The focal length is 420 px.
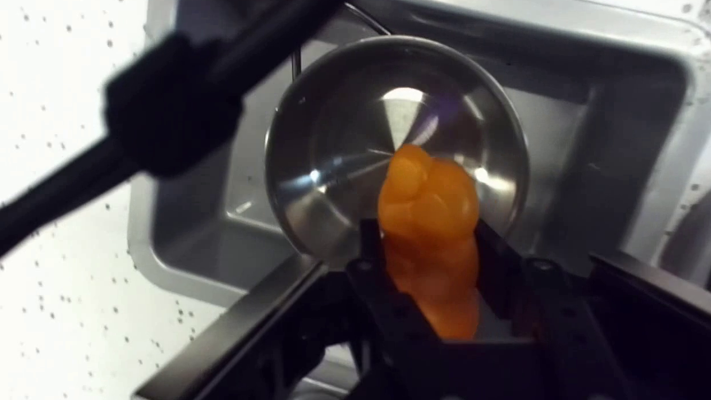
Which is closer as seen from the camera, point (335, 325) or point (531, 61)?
point (335, 325)

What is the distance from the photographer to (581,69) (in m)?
0.204

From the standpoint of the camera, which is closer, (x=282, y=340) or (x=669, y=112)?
(x=282, y=340)

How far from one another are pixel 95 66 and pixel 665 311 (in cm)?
26.2

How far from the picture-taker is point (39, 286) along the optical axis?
26.3 centimetres

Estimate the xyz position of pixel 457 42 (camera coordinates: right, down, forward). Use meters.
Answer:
(0.052, -0.080, 0.214)

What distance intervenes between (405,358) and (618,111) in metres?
0.182

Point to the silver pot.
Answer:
(348, 135)

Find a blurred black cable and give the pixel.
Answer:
(179, 101)

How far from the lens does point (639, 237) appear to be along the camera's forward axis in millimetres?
191

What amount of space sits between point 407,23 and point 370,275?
14.1 centimetres

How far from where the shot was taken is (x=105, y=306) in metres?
0.258

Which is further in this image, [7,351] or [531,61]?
[7,351]

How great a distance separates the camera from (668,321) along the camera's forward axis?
0.101 m

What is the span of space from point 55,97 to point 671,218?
313 mm

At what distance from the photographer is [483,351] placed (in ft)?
0.304

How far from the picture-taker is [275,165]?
0.213m

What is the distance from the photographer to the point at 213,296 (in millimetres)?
219

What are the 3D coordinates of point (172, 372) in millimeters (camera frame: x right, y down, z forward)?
(-36, 34, 84)
